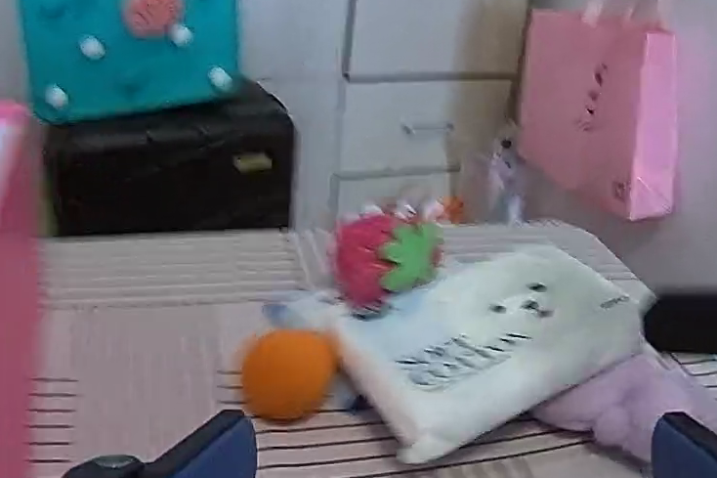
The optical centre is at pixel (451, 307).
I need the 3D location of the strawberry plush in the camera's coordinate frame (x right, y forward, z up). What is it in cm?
(-3.4, 37.1, -0.2)
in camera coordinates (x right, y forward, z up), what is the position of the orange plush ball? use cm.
(-6.8, 30.3, -5.3)
